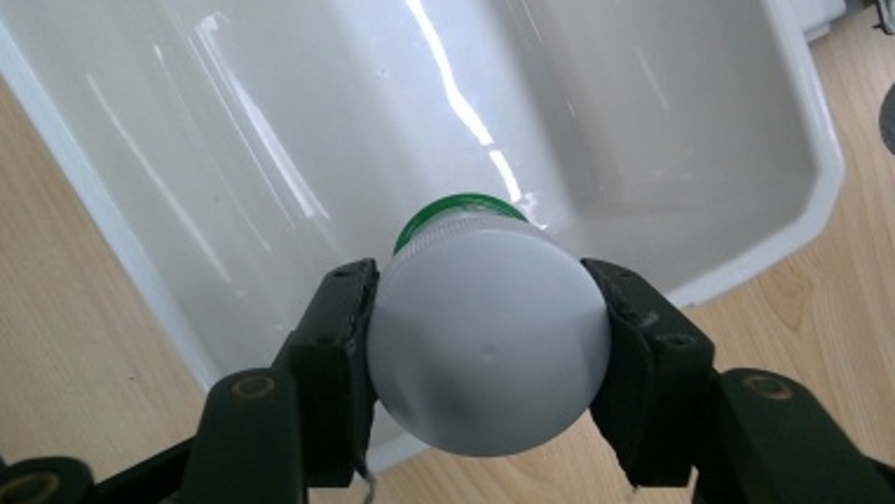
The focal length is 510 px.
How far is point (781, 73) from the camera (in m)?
0.143
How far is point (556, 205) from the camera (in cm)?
25.7
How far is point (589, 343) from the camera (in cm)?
8.5
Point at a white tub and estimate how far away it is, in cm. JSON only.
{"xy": [92, 193], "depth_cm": 11.7}
